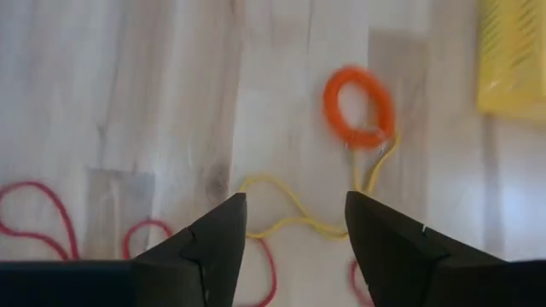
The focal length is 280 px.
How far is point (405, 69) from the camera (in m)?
0.196
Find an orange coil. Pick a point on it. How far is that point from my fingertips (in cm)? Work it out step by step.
Where the fingertips would meet: pixel (300, 204), depth: about 11.0 cm
Orange coil: pixel (359, 139), depth: about 17.6 cm
Forward = object depth - fingertip depth = 17.6 - 11.0 = 6.6 cm
Right of the fingertips: about 4.4 cm
Down from the fingertips: about -3.0 cm
Distance = sqrt(forward^2 + right^2 + down^2) = sqrt(6.6^2 + 4.4^2 + (-3.0)^2) = 8.5 cm
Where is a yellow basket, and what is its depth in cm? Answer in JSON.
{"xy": [513, 18], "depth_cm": 17.0}
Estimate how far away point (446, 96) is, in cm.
19.8
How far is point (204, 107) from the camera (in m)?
0.173
